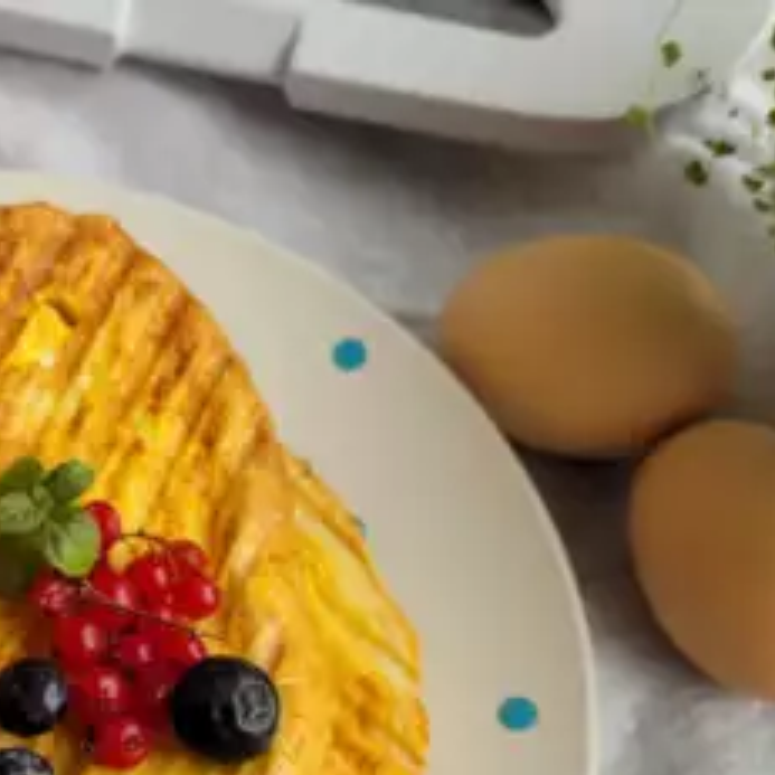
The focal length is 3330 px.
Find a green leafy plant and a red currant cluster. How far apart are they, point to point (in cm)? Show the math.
Green leafy plant: at (38, 525), depth ≈ 56.3 cm
Red currant cluster: at (129, 635), depth ≈ 56.4 cm
Offset across the image ≈ 2.4 cm
Depth offset = 56.4 - 56.3 = 0.1 cm
Distance = sqrt(offset across the image^2 + depth offset^2) = sqrt(2.4^2 + 0.1^2) = 2.4 cm
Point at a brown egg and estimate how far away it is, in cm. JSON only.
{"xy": [588, 343], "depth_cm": 64.1}
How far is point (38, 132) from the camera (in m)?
0.695
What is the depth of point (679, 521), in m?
0.631
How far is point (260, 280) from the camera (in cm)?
65.3
